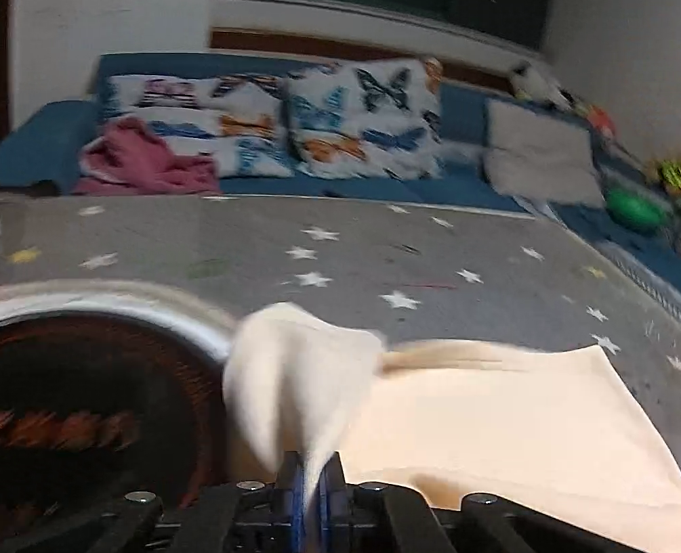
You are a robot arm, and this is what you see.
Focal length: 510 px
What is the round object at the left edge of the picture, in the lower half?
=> It is a round, dark object with a pale rim, only partly in view.
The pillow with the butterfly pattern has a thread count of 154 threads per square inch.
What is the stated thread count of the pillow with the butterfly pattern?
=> The stated thread count is 154 threads per square inch.
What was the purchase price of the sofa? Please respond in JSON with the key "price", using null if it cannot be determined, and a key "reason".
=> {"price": null, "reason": "The photo does not show what the sofa cost."}
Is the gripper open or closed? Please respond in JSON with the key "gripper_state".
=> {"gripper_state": "closed"}
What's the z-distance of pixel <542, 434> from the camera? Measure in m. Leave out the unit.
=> 0.27
